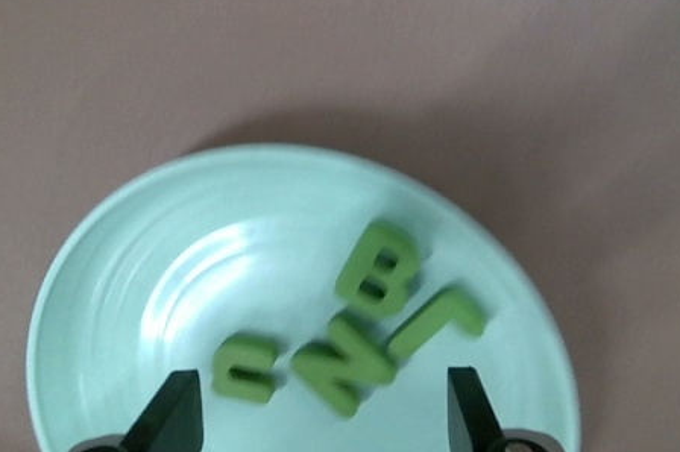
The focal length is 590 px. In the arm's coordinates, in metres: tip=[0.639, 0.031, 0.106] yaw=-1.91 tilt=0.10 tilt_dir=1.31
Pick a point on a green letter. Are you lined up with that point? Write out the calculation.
Green letter: pixel (378, 272)
Going straight down, the gripper lands at: (351, 305)
Gap right in the picture ≈ 0.012 m
Gap up in the picture ≈ 0.017 m
Picture right, in the arm's axes = (cos(yaw), sin(yaw)) = (cos(-1.91), sin(-1.91)) = (-0.333, -0.943)
Picture up, in the arm's axes = (-sin(yaw), cos(yaw)) = (0.943, -0.333)
Move = gap right × picture right + gap up × picture up = 0.012 × (-0.333, -0.943) + 0.017 × (0.943, -0.333) = (0.012, -0.017) m
New position = tip + move = (0.639, 0.031) + (0.012, -0.017) = (0.651, 0.014) m
Distance to move = √(0.012² + (-0.017)²) = 0.021 m
Lined up (within 0.02 m)? 0.021 ≥ 0.02, so no
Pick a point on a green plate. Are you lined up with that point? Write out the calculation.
Green plate: pixel (270, 211)
Going straight down, the gripper lands at: (351, 305)
Gap right in the picture ≈ -0.029 m
Gap up in the picture ≈ 0.038 m
Picture right, in the arm's axes = (cos(yaw), sin(yaw)) = (cos(-1.91), sin(-1.91)) = (-0.333, -0.943)
Picture up, in the arm's axes = (-sin(yaw), cos(yaw)) = (0.943, -0.333)
Move = gap right × picture right + gap up × picture up = -0.029 × (-0.333, -0.943) + 0.038 × (0.943, -0.333) = (0.045, 0.015) m
New position = tip + move = (0.639, 0.031) + (0.045, 0.015) = (0.684, 0.046) m
Distance to move = √(0.045² + 0.015²) = 0.047 m
Lined up (within 0.02 m)? 0.047 ≥ 0.02, so no
